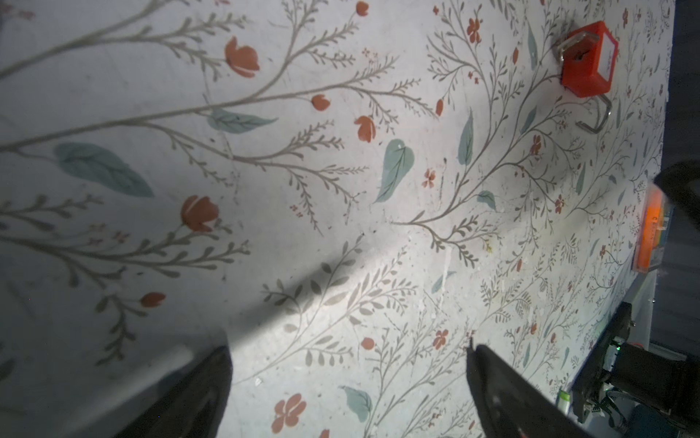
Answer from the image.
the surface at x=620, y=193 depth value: 329 mm
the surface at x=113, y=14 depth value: 70 mm
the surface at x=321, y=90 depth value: 103 mm
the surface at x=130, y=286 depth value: 79 mm
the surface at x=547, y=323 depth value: 258 mm
